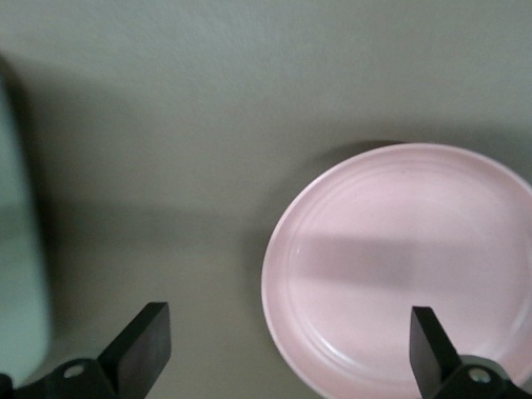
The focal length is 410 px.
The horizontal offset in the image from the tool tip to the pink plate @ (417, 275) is 0.080 m to the right.
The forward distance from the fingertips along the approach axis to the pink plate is 0.114 m.
